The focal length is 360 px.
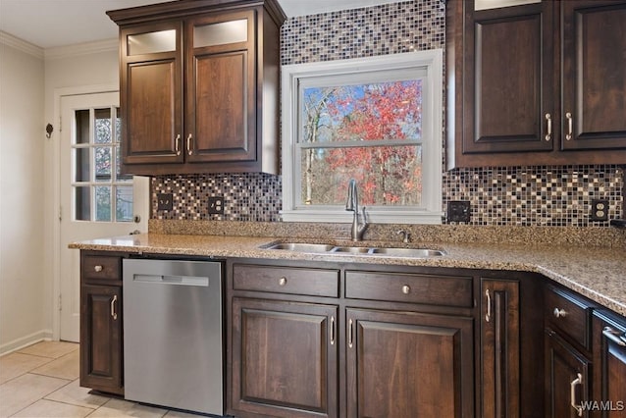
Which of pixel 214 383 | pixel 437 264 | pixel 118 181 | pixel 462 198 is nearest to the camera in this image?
pixel 437 264

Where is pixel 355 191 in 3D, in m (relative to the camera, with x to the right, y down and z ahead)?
(0.26, -0.10, 2.17)

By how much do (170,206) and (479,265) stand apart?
209 centimetres

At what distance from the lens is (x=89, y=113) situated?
9.75ft

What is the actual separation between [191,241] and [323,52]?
4.87ft

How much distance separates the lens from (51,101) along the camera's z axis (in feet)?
9.94

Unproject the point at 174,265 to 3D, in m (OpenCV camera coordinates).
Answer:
(-0.72, 0.29, 1.86)

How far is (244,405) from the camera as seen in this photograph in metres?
1.80

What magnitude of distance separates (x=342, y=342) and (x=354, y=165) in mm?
1180

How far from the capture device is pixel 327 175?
8.04 ft

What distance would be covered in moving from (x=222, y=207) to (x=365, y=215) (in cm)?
100

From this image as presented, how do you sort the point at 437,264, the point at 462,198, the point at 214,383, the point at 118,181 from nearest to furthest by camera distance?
the point at 437,264 < the point at 214,383 < the point at 462,198 < the point at 118,181

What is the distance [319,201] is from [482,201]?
101 cm

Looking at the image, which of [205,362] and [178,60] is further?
[178,60]

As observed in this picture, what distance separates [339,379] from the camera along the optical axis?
5.50ft

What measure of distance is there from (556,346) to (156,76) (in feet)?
8.26

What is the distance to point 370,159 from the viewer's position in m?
2.37

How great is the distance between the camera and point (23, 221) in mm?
2881

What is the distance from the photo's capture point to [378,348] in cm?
163

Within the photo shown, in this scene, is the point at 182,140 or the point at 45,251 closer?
the point at 182,140

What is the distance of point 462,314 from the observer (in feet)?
5.05

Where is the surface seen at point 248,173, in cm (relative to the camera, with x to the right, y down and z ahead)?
(-43, -24, 239)

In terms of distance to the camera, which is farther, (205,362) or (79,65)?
(79,65)
